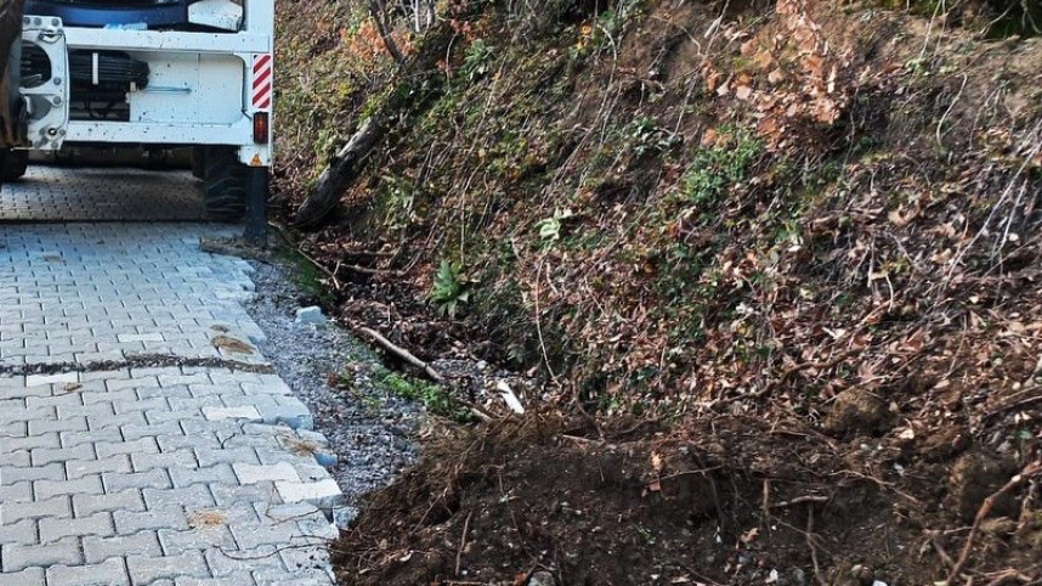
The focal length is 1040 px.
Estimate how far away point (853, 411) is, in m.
3.562
